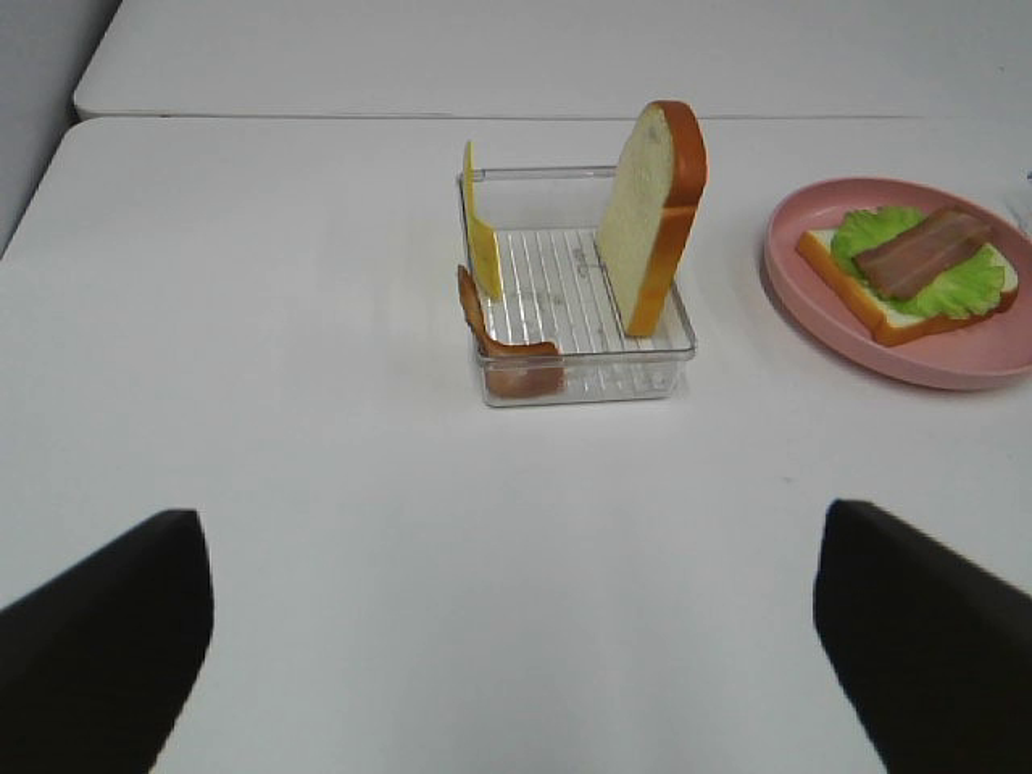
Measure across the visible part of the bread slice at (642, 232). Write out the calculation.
Physical size ≈ 14.0 cm
Edges: (618, 308), (683, 104)
Size in the image = √((683 − 618)² + (308 − 104)²) = 214 px
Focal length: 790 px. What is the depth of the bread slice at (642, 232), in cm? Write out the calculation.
Depth = focal length × physical size ÷ size in the image = 790 × 14.0 ÷ 214 = 51.7 cm
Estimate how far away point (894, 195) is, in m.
0.638
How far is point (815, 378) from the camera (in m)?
0.529
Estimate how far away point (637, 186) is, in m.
0.518
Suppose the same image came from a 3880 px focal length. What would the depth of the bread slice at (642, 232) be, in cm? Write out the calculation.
Depth = focal length × physical size ÷ size in the image = 3880 × 14.0 ÷ 214 = 253.8 cm
